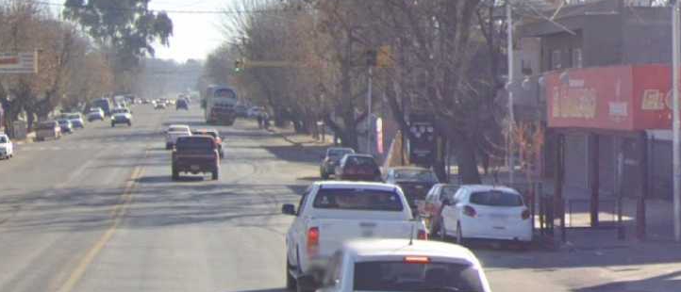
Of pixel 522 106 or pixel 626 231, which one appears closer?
pixel 626 231

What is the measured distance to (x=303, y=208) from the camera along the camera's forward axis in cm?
1993

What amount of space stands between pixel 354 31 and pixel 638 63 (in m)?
12.1

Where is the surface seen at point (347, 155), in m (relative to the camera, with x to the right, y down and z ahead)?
(0.27, 0.38, 50.96)

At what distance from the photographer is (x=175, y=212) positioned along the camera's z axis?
1616 inches

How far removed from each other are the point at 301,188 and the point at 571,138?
11.8m

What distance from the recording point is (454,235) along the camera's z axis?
30803mm

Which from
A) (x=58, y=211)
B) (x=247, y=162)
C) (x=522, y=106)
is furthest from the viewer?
(x=247, y=162)

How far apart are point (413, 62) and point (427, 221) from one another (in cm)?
1430

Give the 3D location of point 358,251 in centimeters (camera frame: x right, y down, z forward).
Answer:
(16, 94, 1170)

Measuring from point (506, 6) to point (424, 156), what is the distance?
1168cm

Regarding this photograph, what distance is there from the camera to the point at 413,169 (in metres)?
44.1

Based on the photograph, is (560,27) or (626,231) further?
(560,27)

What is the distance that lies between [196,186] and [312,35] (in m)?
20.0

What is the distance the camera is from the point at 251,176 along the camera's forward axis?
63.2 m

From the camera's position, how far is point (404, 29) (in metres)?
49.0

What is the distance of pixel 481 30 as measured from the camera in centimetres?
5140

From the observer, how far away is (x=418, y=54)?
4773 centimetres

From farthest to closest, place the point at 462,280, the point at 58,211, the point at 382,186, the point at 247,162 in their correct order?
the point at 247,162 → the point at 58,211 → the point at 382,186 → the point at 462,280

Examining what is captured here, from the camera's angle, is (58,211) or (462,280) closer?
(462,280)

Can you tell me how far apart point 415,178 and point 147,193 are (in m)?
12.2

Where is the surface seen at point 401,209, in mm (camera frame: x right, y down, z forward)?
(897, 939, 19475)

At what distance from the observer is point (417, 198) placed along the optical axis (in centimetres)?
4227
